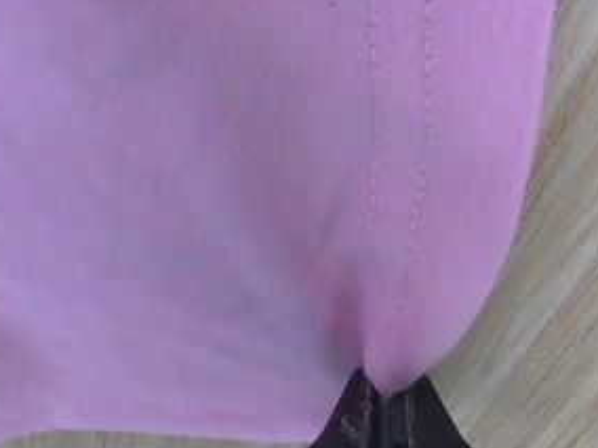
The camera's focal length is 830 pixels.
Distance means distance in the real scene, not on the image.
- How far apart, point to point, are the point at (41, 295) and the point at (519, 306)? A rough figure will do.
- ~3 inches
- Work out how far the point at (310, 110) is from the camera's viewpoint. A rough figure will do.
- ~4 inches
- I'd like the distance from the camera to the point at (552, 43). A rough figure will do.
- ~4 inches
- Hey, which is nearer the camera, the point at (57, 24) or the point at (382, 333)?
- The point at (57, 24)
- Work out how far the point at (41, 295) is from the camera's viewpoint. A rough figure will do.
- ~5 inches
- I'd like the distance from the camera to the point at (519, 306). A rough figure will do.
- ~5 inches
